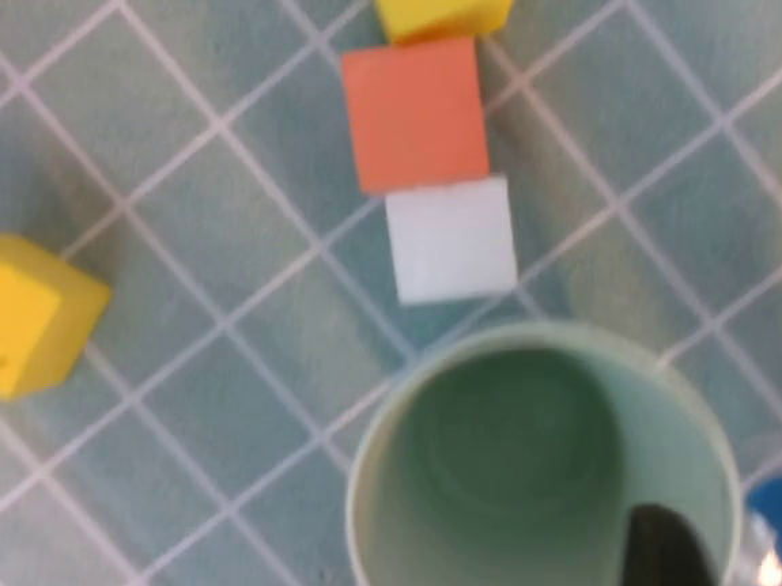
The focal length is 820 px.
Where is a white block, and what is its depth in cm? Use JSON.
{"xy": [452, 238], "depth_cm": 23.0}
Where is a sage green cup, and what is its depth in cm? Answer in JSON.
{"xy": [506, 462], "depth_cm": 26.0}
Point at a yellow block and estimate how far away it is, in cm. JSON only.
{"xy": [410, 21], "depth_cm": 22.1}
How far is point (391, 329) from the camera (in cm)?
26.2
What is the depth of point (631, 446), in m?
0.234
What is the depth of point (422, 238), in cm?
22.9
